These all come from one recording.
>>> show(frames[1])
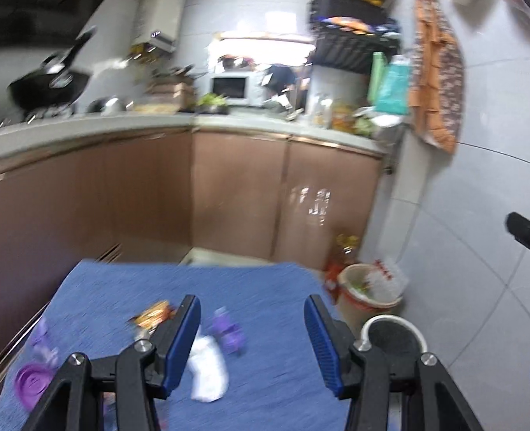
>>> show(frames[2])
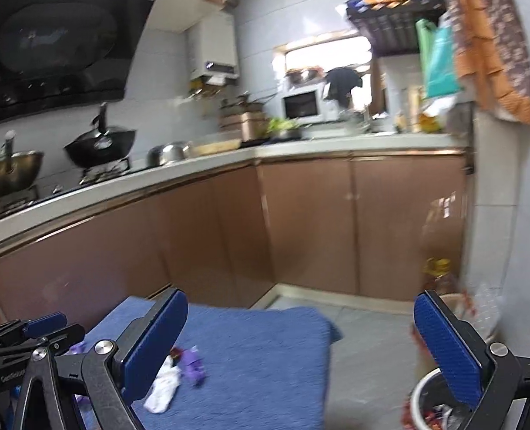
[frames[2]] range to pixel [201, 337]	52.4 centimetres
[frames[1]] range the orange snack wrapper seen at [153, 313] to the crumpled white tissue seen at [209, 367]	12.1 centimetres
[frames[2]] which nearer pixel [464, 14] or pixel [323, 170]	pixel [464, 14]
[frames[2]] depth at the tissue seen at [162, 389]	36.4 centimetres
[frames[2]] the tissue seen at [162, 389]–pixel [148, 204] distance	57.5 centimetres
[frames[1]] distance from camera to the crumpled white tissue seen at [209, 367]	27.3 centimetres
